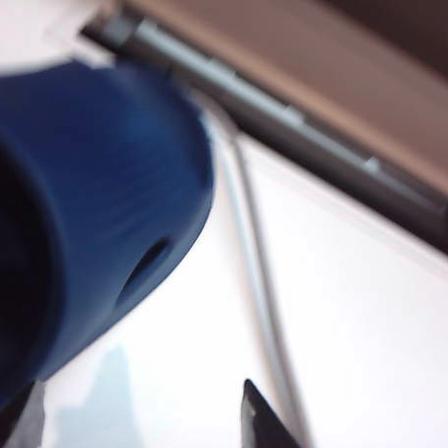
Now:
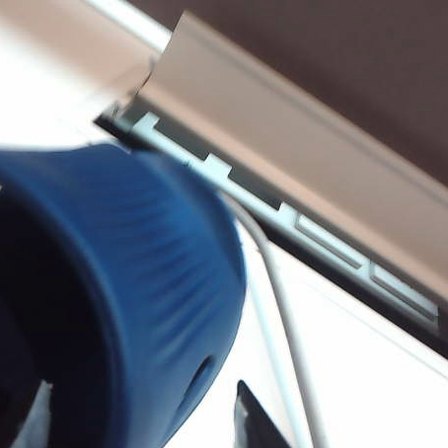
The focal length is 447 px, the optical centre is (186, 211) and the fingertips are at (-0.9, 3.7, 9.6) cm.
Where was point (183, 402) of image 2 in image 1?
[129, 282]
